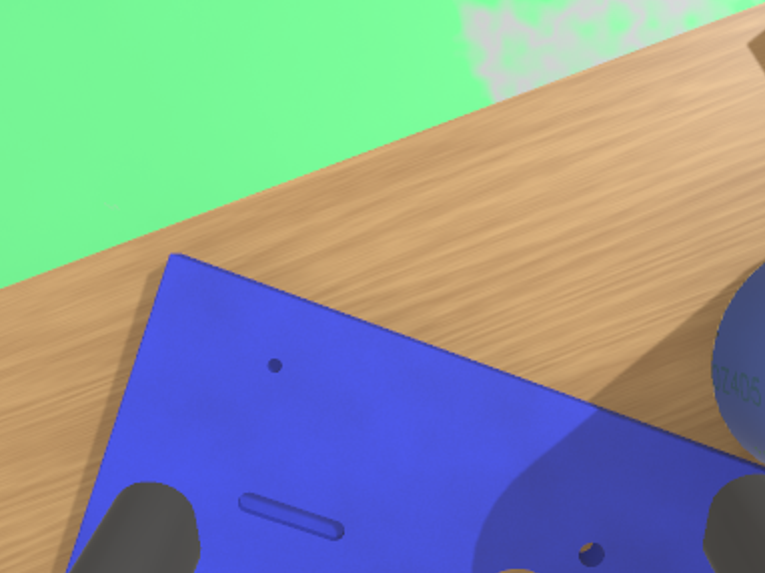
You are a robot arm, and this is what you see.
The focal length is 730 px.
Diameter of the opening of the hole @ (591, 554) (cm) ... 0.8
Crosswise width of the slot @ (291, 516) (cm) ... 0.6
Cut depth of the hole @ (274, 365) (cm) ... 0.4
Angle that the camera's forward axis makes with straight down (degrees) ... 3
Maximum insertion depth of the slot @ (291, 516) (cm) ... 0.3
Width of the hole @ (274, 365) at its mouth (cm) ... 0.4
